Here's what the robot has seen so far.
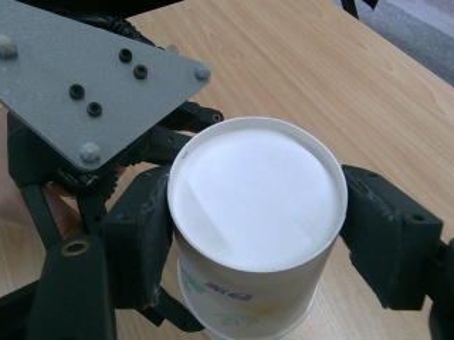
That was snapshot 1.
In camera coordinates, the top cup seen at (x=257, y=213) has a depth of 8.0 cm.
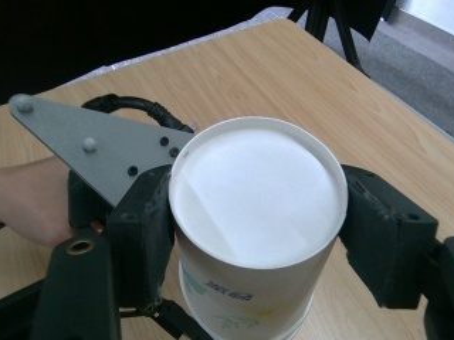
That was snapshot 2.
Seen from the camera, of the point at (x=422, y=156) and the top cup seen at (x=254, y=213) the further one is the point at (x=422, y=156).
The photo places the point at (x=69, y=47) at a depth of 114.9 cm.
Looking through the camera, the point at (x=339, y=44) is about 167.5 cm away.
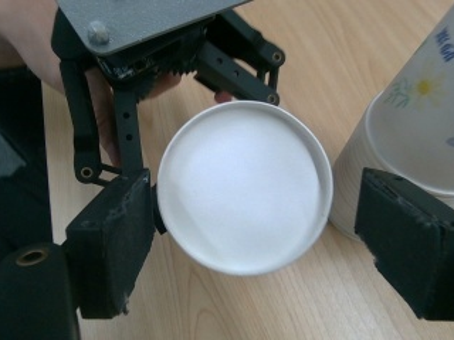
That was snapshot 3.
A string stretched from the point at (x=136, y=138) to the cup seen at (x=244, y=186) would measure 5.9 cm.
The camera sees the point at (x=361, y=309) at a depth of 21.6 cm.
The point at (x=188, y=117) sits 29.7 cm from the camera.
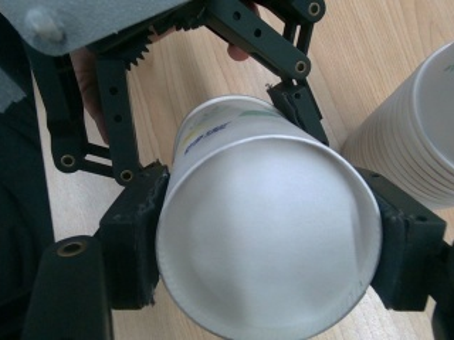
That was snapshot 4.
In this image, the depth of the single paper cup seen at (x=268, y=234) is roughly 7.4 cm.
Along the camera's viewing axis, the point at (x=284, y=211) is 7.3 cm out.
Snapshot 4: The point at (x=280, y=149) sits 6.9 cm from the camera.
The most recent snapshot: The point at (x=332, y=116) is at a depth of 23.8 cm.
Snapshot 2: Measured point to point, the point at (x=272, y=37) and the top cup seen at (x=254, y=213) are 54.4 cm apart.
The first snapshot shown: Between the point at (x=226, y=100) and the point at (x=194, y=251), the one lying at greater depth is the point at (x=226, y=100).
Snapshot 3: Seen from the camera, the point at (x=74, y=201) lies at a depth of 26.3 cm.
